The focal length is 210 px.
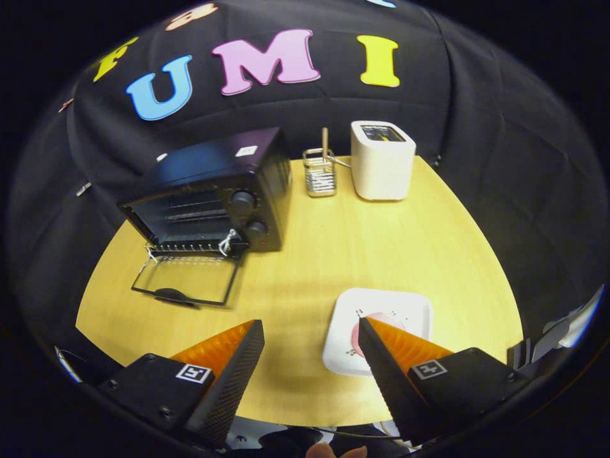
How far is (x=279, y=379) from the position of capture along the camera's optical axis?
220 mm

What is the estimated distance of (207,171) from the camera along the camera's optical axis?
28.4 cm

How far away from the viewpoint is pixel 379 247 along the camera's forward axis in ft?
1.22

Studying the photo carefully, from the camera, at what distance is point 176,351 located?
25.5 centimetres

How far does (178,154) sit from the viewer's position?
0.40 m

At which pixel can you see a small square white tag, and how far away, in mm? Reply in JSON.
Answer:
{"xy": [194, 374], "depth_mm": 57}

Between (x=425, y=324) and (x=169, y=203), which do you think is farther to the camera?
(x=169, y=203)

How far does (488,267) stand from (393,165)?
311 mm

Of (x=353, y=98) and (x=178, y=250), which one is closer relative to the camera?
(x=178, y=250)

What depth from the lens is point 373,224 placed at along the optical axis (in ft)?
1.37

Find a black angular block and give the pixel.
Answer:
[154,388]

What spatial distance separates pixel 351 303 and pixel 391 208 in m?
0.27

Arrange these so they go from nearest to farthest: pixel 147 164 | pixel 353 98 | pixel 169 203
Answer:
pixel 169 203, pixel 353 98, pixel 147 164

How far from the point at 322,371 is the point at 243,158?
38.1 cm

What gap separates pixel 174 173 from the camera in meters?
0.32

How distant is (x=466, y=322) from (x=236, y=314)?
0.38 metres

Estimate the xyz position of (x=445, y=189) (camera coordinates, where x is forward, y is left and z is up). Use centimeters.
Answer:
(47.1, -38.6, 12.9)

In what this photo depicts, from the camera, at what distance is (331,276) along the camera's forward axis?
343mm

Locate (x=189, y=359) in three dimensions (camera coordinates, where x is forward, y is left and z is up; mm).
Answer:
(74, 62, -77)
